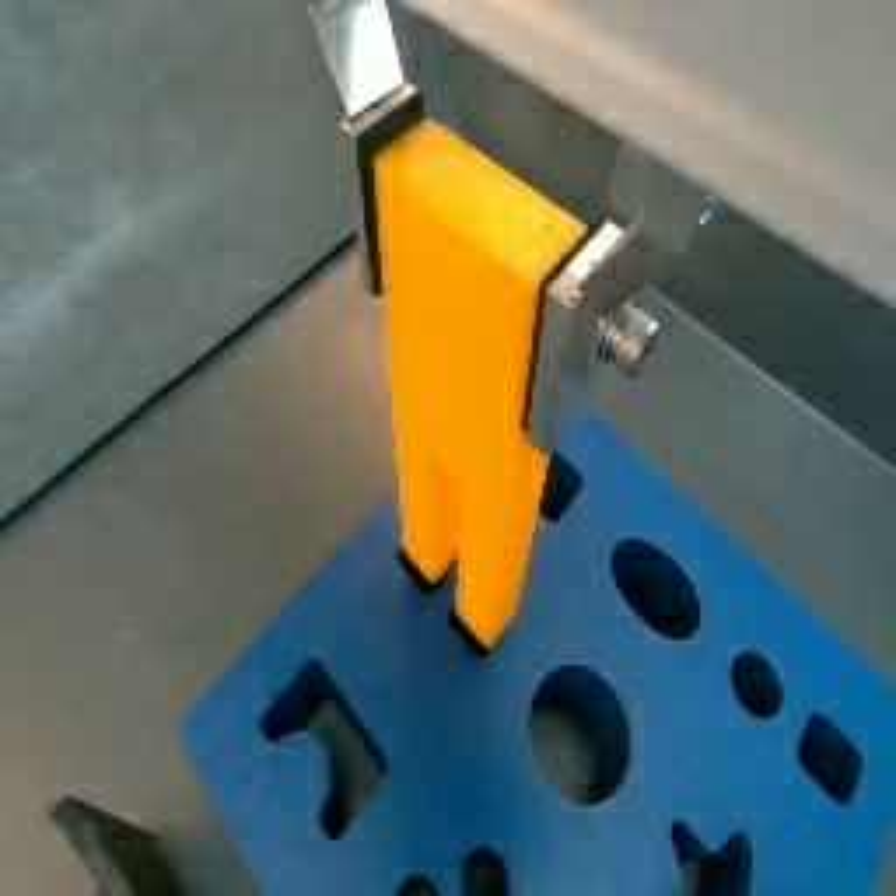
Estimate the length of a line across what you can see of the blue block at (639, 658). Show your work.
Physical size: about 27.8 cm
Edge pixels: (239, 658), (862, 658)
Apparent size = 862 - 239 = 623 px
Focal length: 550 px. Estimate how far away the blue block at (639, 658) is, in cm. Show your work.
Distance = focal length * physical size / apparent size = 550 * 27.8 / 623 = 24.5 cm
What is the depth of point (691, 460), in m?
0.350
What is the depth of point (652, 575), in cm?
27.8
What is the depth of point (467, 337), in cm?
12.9
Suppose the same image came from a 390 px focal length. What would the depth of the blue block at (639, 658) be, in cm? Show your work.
Distance = focal length * physical size / apparent size = 390 * 27.8 / 623 = 17.4 cm
